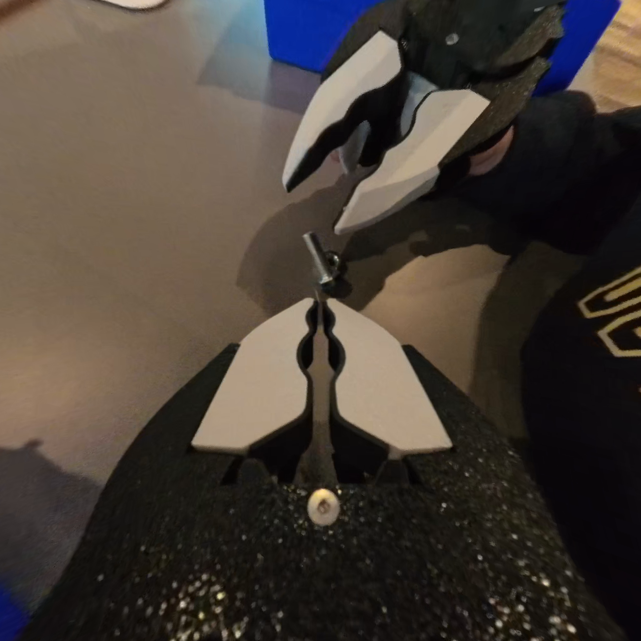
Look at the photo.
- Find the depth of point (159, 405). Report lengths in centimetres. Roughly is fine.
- 15 centimetres
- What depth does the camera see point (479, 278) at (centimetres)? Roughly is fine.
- 22 centimetres
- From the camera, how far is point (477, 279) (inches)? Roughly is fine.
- 9 inches
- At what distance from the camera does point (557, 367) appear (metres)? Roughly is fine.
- 0.16 metres
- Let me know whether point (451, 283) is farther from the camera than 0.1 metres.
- yep
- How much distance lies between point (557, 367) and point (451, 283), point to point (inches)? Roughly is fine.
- 3 inches
